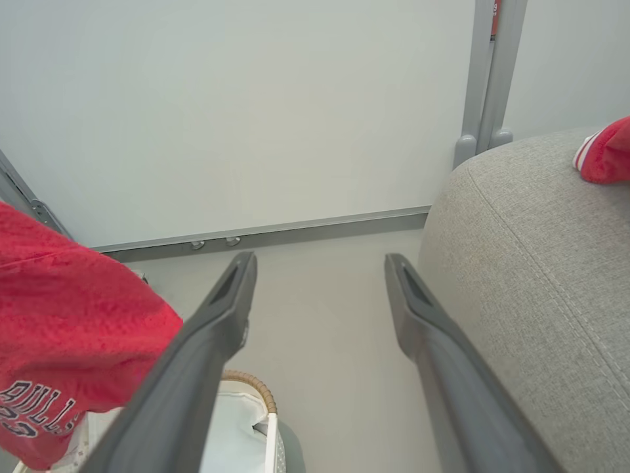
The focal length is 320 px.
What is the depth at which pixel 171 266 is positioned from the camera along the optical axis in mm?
842

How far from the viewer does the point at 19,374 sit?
0.18 m

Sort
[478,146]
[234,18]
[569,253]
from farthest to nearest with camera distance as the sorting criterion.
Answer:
[478,146]
[234,18]
[569,253]

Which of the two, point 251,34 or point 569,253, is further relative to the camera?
point 251,34

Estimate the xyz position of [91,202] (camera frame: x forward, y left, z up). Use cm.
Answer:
(73.5, 52.4, 7.9)

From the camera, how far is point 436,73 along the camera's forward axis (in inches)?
22.42

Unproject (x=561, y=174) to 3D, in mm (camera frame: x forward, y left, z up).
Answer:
(300, -231, 58)

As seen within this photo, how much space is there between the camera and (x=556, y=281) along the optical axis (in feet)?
0.78

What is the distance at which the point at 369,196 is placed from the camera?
0.73 meters

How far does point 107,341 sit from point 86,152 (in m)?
0.61

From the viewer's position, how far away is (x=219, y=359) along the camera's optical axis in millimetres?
80

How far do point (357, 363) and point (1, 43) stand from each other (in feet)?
2.75

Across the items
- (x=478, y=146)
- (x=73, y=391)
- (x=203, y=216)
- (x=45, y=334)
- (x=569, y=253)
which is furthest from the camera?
(x=203, y=216)

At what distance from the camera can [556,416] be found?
8.09 inches

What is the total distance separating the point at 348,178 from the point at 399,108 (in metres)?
0.17

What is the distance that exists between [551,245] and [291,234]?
0.66 metres

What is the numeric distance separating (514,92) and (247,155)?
52.4cm

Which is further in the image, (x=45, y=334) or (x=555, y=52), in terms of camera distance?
(x=555, y=52)

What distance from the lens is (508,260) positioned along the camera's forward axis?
0.28 metres

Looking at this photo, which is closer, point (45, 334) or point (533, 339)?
point (45, 334)

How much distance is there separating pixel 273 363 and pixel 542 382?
17.73 inches

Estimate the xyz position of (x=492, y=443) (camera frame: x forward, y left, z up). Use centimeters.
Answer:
(5.5, -3.1, -3.6)

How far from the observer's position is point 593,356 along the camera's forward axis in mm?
197
